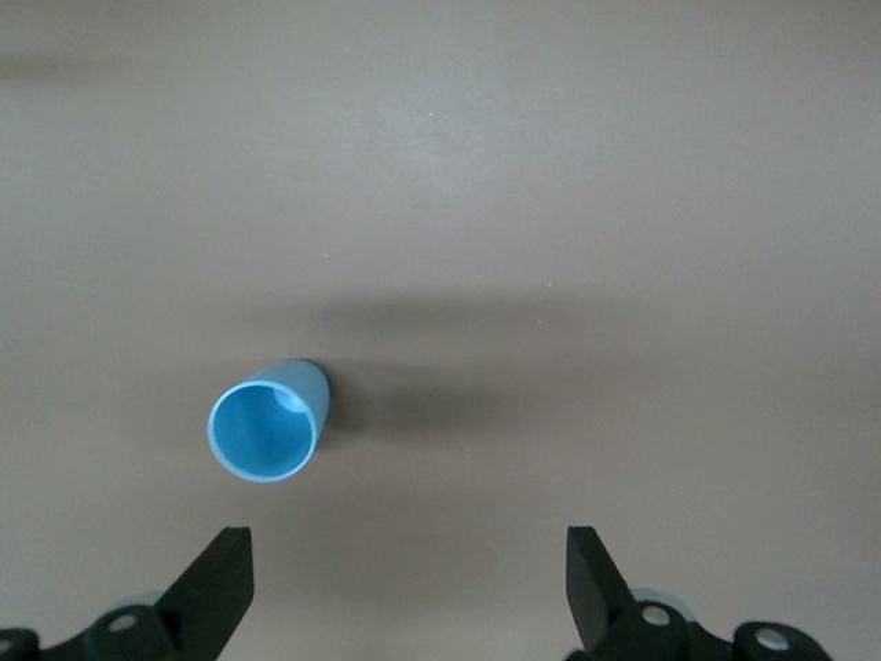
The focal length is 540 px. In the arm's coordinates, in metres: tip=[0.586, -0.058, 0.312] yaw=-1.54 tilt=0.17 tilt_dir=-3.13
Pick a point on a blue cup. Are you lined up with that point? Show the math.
Blue cup: at (267, 420)
Going straight down, the gripper lands at: (433, 317)
Error right in the image: about -0.150 m
Error up in the image: about -0.088 m
Image right, in the arm's axes = (cos(yaw), sin(yaw)) = (cos(-1.54), sin(-1.54)) = (0.031, -1.000)
Image up, in the arm's axes = (-sin(yaw), cos(yaw)) = (1.000, 0.031)
Move = error right * image right + error up * image up = -0.150 * (0.031, -1.000) + (-0.088) * (1.000, 0.031) = (-0.093, 0.147) m
New position = tip + move = (0.586, -0.058) + (-0.093, 0.147) = (0.493, 0.089) m
Distance to move = sqrt((-0.093)^2 + 0.147^2) = 0.174 m
Lined up (within 0.02 m)? 0.174 >= 0.02, so no
